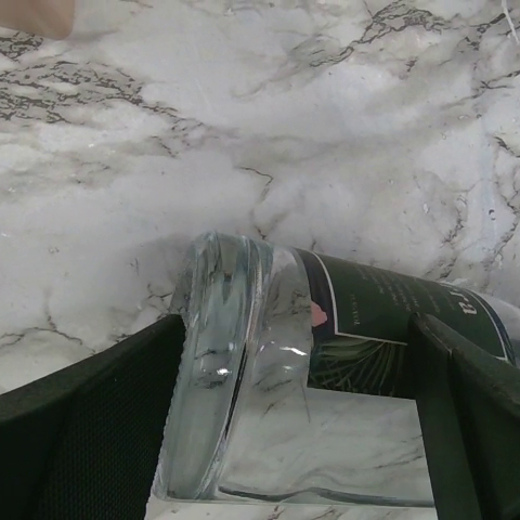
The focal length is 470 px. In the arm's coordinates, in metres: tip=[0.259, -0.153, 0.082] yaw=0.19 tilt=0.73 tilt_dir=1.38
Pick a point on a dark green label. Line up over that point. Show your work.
Dark green label: pixel (366, 298)
Spot straight below the gripper: (295, 325)
Error right in the image ≈ 0.020 m
Error up in the image ≈ 0.009 m
Image right, in the arm's axes = (cos(yaw), sin(yaw)) = (cos(0.19), sin(0.19)) = (0.982, 0.189)
Image up, in the arm's axes = (-sin(yaw), cos(yaw)) = (-0.189, 0.982)
Move = error right × image right + error up × image up = 0.020 × (0.982, 0.189) + 0.009 × (-0.189, 0.982) = (0.018, 0.013) m
New position = tip + move = (0.259, -0.153) + (0.018, 0.013) = (0.277, -0.140) m
Length of the move = √(0.018² + 0.013²) = 0.022 m
Lined up to begin with (within 0.02 m)? 0.022 ≥ 0.02, so no
